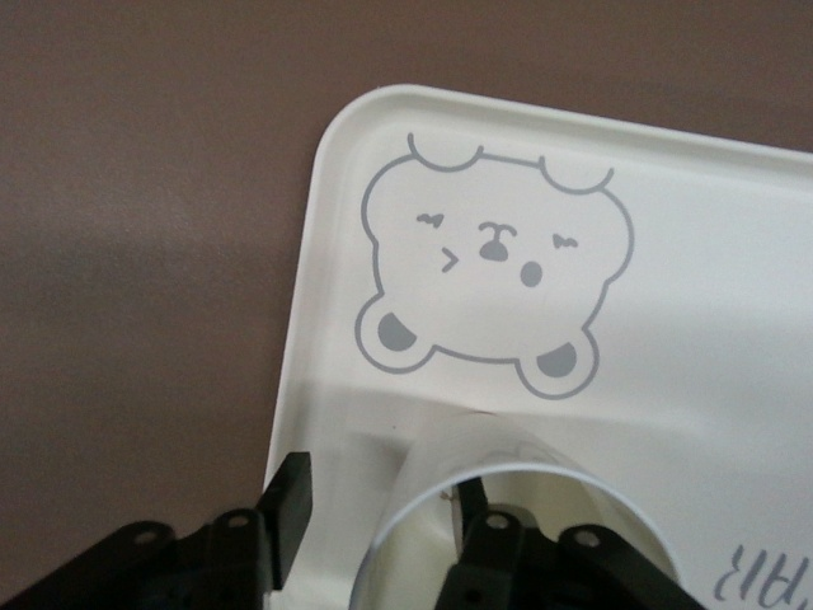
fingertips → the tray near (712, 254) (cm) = 15
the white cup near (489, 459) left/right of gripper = right
